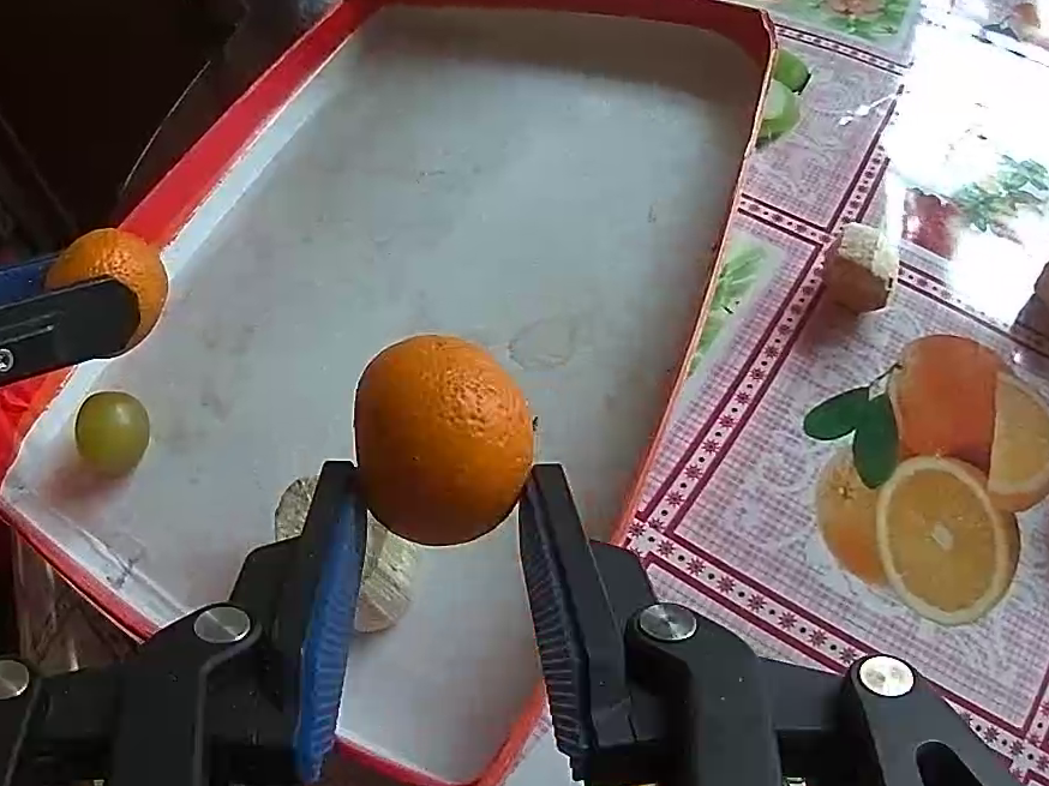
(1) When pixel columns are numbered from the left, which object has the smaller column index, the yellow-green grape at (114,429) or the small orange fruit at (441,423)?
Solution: The yellow-green grape
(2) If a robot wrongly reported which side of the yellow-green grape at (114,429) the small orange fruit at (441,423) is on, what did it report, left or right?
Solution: Left
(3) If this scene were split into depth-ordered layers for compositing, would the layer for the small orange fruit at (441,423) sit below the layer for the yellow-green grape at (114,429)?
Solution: No
